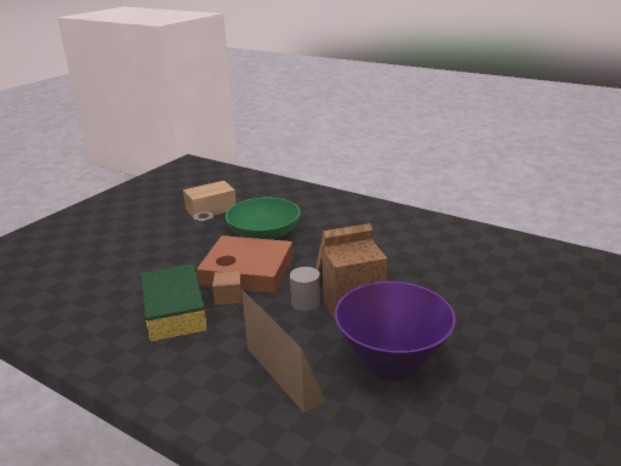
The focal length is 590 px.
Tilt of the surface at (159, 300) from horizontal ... 0°
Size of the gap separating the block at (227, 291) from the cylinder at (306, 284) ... 6.7 centimetres
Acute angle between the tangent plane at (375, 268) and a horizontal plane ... 90°
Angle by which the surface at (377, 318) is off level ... 61°
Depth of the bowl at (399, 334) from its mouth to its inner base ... 6.7 centimetres
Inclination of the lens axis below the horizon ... 28°
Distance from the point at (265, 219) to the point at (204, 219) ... 10.2 centimetres
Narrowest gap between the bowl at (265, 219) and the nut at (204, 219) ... 3.4 centimetres
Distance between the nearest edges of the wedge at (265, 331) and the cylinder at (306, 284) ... 7.3 centimetres
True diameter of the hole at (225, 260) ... 3.0 centimetres
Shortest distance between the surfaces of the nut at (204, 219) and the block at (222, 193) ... 1.0 centimetres
